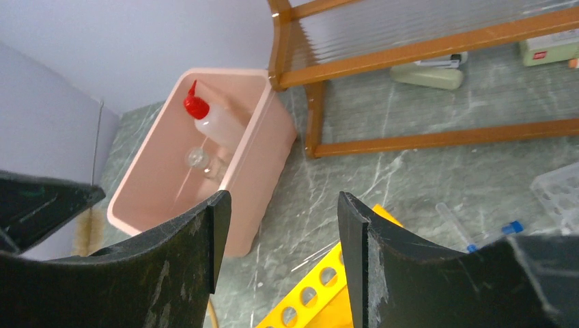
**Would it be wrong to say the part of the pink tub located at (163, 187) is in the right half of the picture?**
Yes.

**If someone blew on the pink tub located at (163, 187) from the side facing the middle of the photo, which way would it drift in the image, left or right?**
Left.

